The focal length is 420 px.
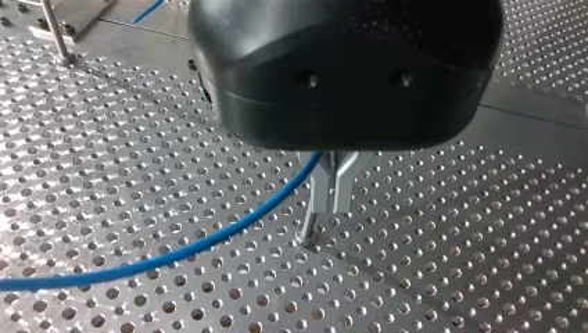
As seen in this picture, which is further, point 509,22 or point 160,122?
point 509,22

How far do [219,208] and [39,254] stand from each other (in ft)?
0.426

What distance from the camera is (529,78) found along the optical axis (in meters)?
0.515

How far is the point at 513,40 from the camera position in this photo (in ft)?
1.857

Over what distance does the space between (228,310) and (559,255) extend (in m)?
0.274

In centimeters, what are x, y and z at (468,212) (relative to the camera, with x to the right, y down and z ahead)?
(14.9, 3.2, 37.0)

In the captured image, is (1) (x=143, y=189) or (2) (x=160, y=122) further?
(2) (x=160, y=122)

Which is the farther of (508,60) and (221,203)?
(508,60)

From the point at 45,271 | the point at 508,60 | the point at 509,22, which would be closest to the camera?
the point at 45,271

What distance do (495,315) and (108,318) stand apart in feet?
0.890

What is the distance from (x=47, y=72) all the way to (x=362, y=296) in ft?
1.209

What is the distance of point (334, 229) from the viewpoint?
342 millimetres

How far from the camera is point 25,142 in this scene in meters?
0.361

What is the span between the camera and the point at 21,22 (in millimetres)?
465

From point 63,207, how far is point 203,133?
13.0 cm

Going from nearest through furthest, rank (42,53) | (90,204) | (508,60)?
(90,204), (42,53), (508,60)

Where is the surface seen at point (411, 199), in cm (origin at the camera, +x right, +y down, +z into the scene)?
(10.0, 2.0, 37.2)

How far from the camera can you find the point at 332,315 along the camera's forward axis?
296 mm

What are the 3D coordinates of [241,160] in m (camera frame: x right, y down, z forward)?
(-0.050, -0.014, 0.377)

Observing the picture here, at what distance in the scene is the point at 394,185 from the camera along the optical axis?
0.380m

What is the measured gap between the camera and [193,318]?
0.284m

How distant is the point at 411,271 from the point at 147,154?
24.1cm

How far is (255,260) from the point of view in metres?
0.318
